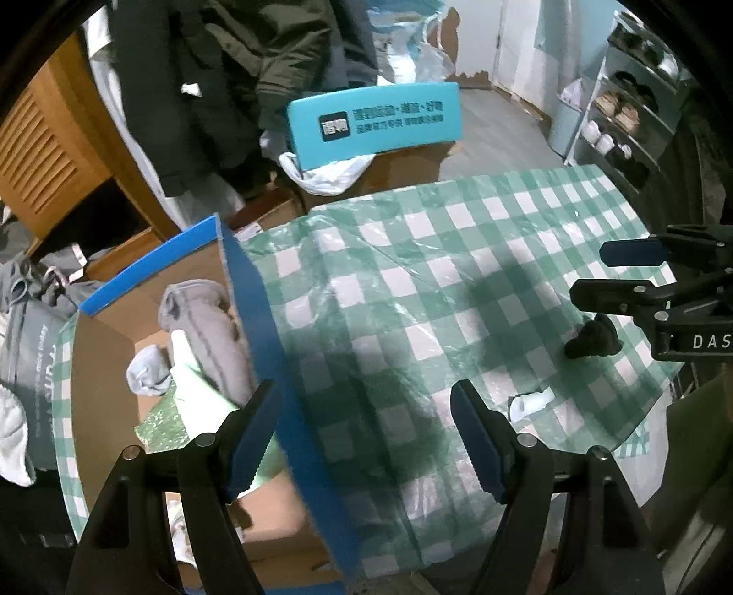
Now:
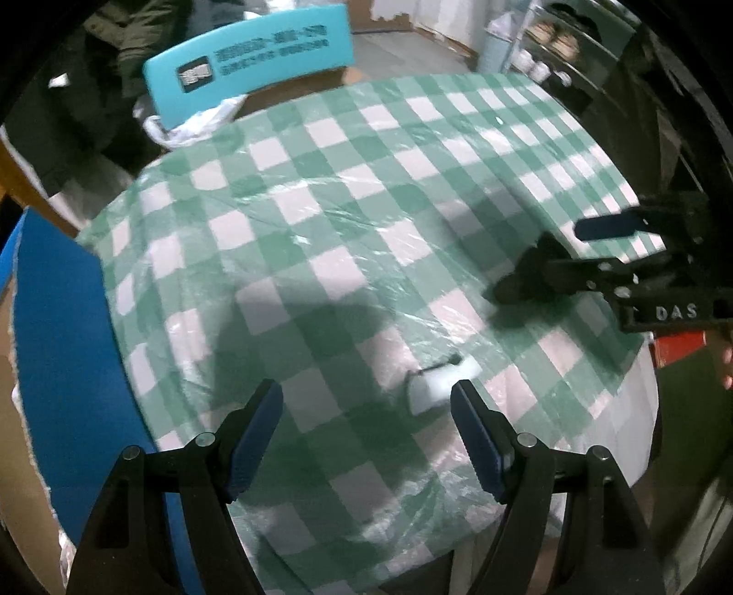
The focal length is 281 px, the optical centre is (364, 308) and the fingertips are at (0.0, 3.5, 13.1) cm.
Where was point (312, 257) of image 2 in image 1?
[456, 313]
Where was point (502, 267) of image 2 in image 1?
[570, 333]
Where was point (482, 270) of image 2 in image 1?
[558, 334]
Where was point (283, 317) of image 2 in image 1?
[438, 351]
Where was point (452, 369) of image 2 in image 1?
[536, 396]
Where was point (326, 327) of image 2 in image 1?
[464, 361]
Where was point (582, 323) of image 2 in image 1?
[618, 375]
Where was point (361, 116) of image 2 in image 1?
[484, 206]
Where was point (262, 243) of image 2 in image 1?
[422, 297]
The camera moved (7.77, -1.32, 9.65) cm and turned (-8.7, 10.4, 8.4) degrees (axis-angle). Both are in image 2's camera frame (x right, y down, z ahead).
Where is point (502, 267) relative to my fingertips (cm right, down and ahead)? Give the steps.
Same point in image 1: (570, 333)
Lens distortion: too large to triangulate
Estimated depth ≈ 21.1 cm
Right of the camera ≈ 11.4 cm
Down from the camera ≈ -3.5 cm
From the fingertips = (right, down, depth) - fingertips = (11.4, -3.5, 21.1) - (0.0, 3.5, 13.1) = (11.4, -7.0, 8.0) cm
Between the fingers? no
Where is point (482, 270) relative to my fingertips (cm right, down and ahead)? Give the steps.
Same point in image 1: (558, 334)
Lens distortion: too large to triangulate
Estimated depth ≈ 20.9 cm
Right of the camera ≈ 9.4 cm
Down from the camera ≈ -3.1 cm
From the fingertips = (right, down, depth) - fingertips = (9.4, -3.1, 20.9) - (0.0, 3.5, 13.1) = (9.4, -6.6, 7.8) cm
Between the fingers? no
